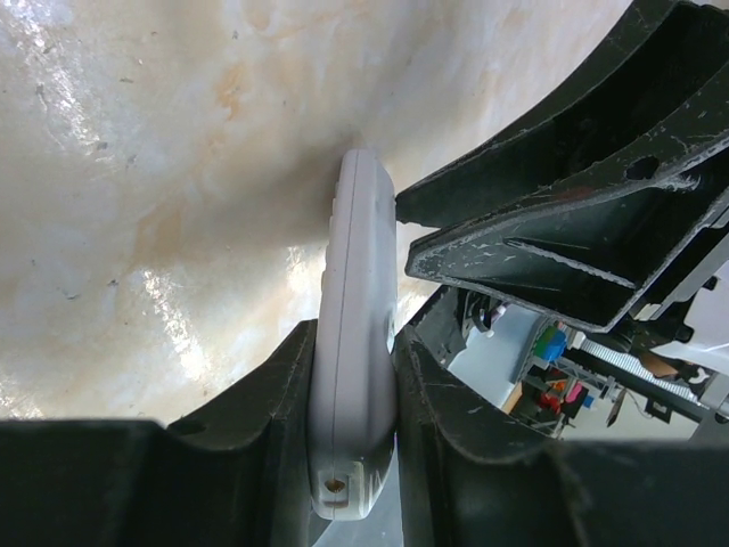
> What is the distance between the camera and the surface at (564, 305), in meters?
0.187 m
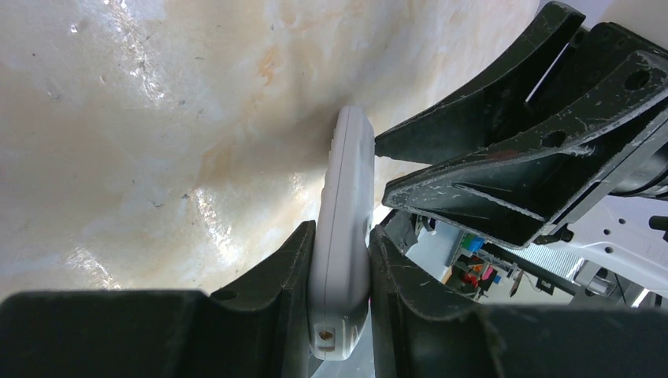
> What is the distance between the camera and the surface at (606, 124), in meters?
0.130 m
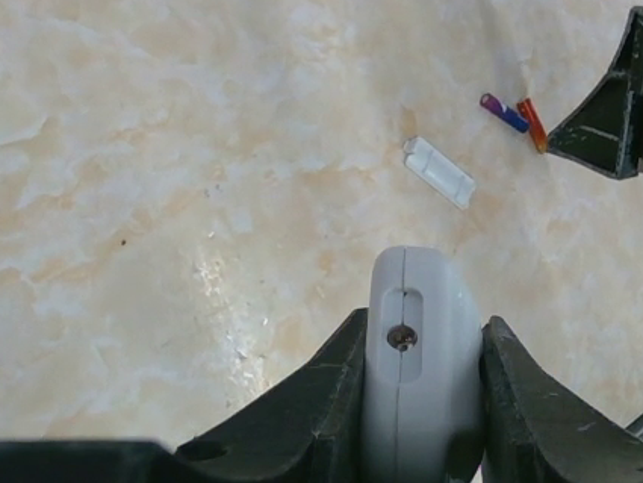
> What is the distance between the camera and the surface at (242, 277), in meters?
0.357 m
